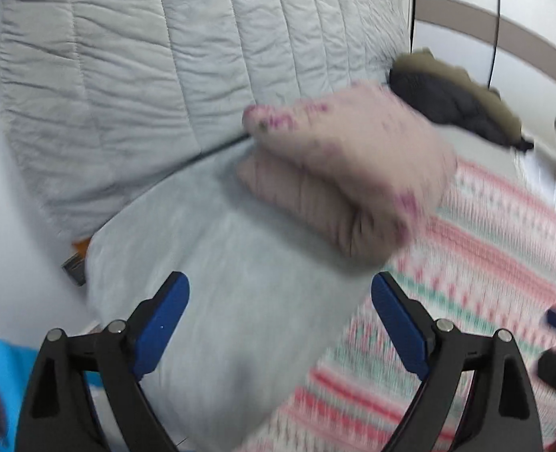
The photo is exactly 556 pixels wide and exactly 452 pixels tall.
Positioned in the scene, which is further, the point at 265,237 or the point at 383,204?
the point at 265,237

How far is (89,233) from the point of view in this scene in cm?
27.6

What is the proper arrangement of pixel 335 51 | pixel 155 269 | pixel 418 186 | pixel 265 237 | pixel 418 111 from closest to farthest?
pixel 418 186 < pixel 155 269 < pixel 265 237 < pixel 335 51 < pixel 418 111

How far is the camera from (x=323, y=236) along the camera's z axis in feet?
1.049

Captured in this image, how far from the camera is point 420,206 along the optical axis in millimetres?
223

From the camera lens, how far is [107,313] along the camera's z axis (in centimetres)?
23.3

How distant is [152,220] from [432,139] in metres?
0.407

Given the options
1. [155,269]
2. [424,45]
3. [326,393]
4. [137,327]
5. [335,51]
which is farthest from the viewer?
[424,45]

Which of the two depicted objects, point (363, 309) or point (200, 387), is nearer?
point (200, 387)

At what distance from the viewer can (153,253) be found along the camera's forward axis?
280 millimetres

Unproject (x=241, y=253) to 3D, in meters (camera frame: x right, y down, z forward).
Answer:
(-0.045, 0.033, 0.300)

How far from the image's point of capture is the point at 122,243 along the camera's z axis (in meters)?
0.278

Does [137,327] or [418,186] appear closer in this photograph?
[137,327]

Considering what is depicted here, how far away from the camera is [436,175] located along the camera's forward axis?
10.05 inches

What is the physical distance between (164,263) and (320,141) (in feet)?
0.746

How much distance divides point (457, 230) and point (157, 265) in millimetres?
446

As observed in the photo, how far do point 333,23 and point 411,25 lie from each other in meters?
1.763

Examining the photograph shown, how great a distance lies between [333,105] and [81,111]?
0.310 meters

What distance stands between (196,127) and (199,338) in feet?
0.961

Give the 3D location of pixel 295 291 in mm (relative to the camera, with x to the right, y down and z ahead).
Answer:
(20, 74, 270)

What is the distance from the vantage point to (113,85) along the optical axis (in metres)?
0.220

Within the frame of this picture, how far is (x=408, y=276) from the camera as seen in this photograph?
0.901 feet

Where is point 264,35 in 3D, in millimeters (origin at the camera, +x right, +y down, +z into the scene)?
(-25, -362, 367)
